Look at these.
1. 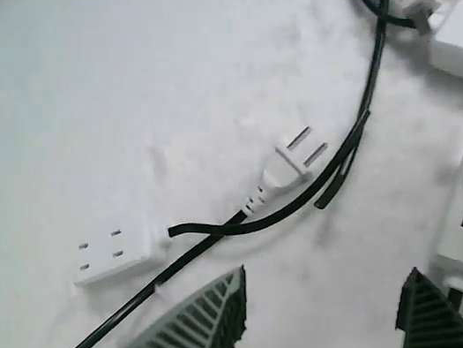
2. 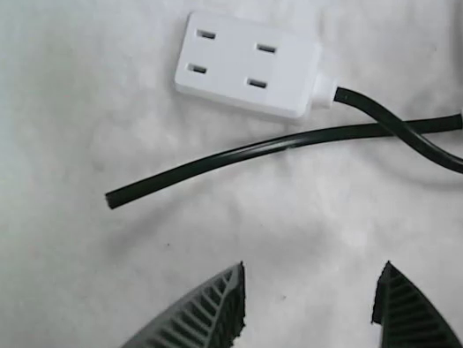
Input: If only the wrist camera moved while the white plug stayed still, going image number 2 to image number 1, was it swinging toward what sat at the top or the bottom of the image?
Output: the top
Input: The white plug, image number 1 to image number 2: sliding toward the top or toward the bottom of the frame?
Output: toward the top
